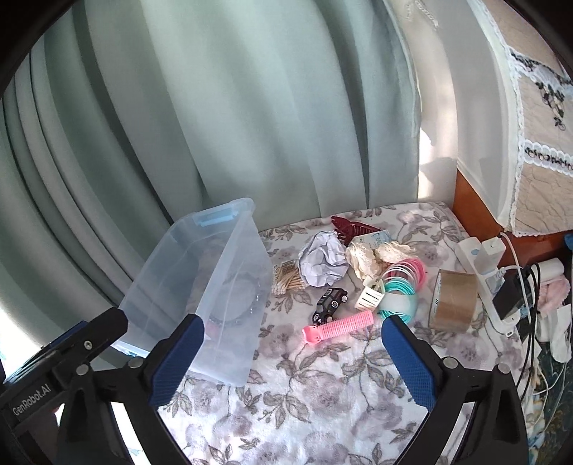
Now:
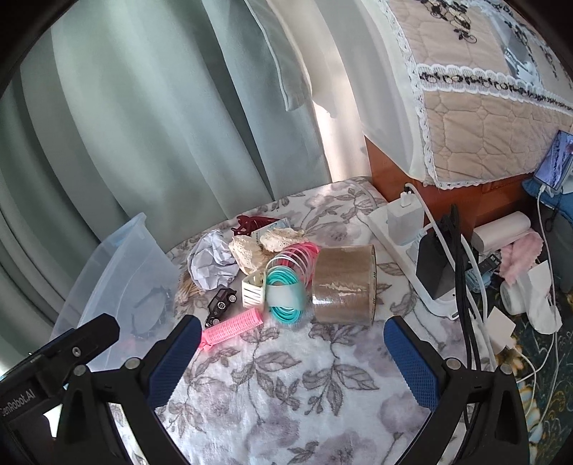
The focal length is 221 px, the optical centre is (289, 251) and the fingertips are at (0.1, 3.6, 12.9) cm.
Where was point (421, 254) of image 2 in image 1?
[503, 286]
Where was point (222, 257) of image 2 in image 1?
[336, 259]
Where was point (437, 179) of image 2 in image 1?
[514, 228]
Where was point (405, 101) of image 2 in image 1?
[510, 165]
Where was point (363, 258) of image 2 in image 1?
[471, 284]
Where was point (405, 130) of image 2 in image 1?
[503, 186]
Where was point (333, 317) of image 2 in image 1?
[444, 326]
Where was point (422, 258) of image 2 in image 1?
[502, 289]
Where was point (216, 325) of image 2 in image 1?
[331, 322]
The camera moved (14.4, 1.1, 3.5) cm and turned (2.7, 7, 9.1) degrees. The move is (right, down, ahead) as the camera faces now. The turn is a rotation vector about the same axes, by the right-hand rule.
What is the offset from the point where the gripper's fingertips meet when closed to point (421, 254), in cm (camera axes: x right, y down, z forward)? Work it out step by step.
Match in image 1: (503, 286)
Lens distortion: too large to triangulate
Estimated depth ~ 18.7 cm
Right of the camera ~ 12.8 cm
Down from the camera ~ 0.3 cm
From the fingertips = (right, down, depth) - fingertips = (12.8, 0.3, 18.7) - (0.1, 3.6, 12.9) = (12.7, -3.3, 5.8) cm
Would closing now pinch that exact spot? no
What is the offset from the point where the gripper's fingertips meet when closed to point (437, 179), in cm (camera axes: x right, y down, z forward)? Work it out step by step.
Match in image 1: (514, 228)
Lens distortion: too large to triangulate
Estimated depth ~ 23.2 cm
Right of the camera ~ 19.6 cm
Down from the camera ~ -9.5 cm
From the fingertips = (right, down, depth) - fingertips = (19.6, -9.5, 23.2) - (0.1, 3.6, 12.9) = (19.5, -13.1, 10.3) cm
Would closing now pinch that exact spot? no
